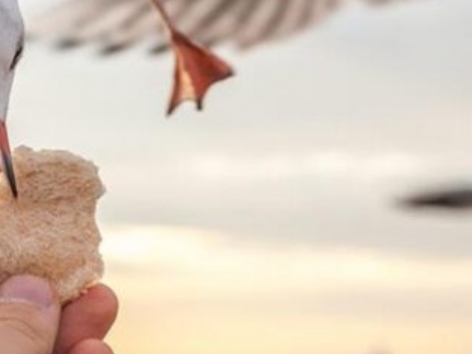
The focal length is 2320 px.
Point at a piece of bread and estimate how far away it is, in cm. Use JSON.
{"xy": [41, 222], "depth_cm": 82.0}
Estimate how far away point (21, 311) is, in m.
0.76
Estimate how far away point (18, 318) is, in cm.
76.1
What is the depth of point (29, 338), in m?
0.75
